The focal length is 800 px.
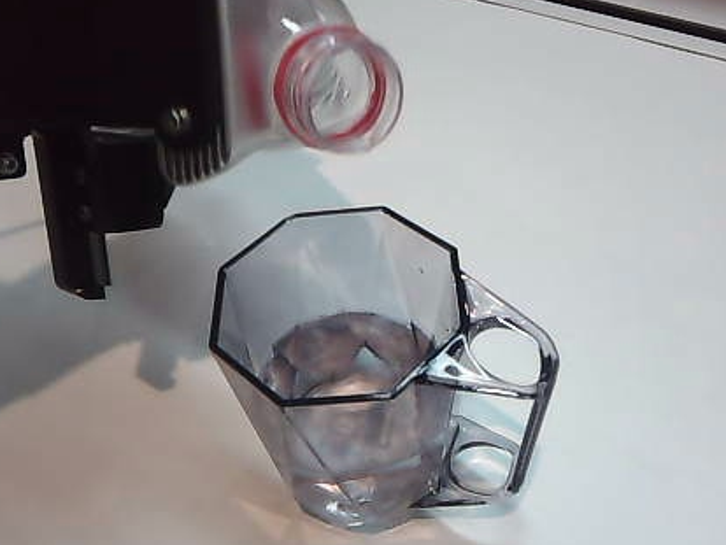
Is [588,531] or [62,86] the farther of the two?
[588,531]

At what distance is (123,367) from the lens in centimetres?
36.0

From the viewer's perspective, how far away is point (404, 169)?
43.3 centimetres

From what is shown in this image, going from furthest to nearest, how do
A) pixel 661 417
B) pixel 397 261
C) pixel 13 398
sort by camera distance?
1. pixel 13 398
2. pixel 661 417
3. pixel 397 261

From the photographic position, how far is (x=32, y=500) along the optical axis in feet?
1.045

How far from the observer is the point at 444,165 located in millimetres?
432

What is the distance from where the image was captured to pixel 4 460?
332mm

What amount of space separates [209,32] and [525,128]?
284 mm

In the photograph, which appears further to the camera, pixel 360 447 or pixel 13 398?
pixel 13 398

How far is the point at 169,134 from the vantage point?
0.207 m

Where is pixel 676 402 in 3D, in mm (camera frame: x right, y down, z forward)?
(127, 53, 325)

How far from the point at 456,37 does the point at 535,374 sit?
0.257 metres

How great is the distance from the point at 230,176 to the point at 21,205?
0.380 ft

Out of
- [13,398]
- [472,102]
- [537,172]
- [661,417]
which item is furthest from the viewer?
[472,102]

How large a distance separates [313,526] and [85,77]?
0.180 meters

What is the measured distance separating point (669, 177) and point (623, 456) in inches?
6.52

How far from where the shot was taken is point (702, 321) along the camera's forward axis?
35.0cm

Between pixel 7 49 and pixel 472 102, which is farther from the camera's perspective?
pixel 472 102

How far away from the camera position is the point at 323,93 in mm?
212

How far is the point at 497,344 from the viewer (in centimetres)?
35.1

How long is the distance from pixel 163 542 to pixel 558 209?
24.3cm

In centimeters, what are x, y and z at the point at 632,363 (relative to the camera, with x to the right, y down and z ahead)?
(11.4, 3.9, 33.9)

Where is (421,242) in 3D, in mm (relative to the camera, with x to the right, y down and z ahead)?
(19, -10, 259)
